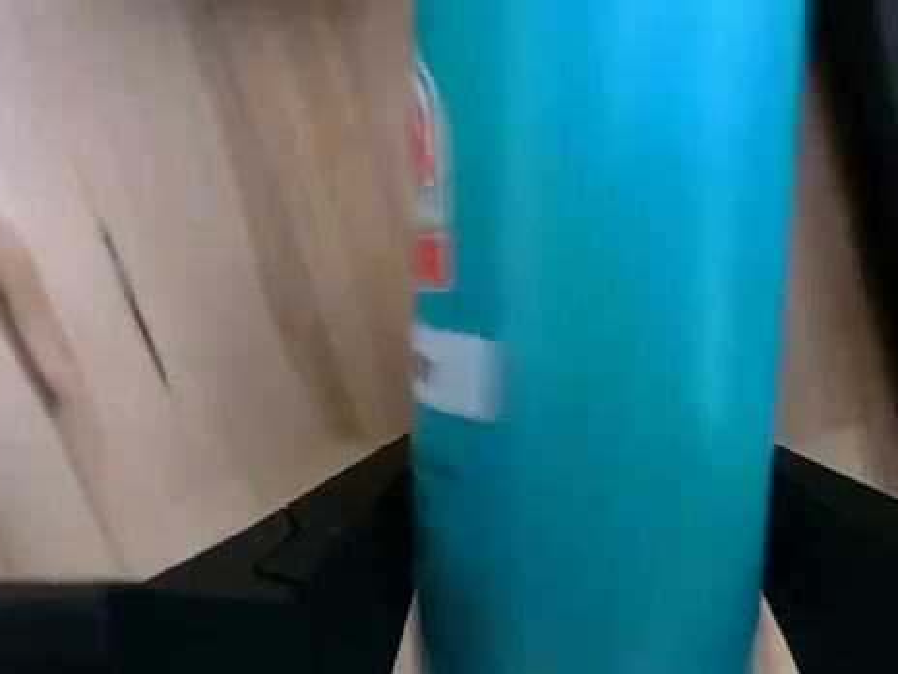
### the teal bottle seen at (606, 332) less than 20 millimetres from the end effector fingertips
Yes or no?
No.

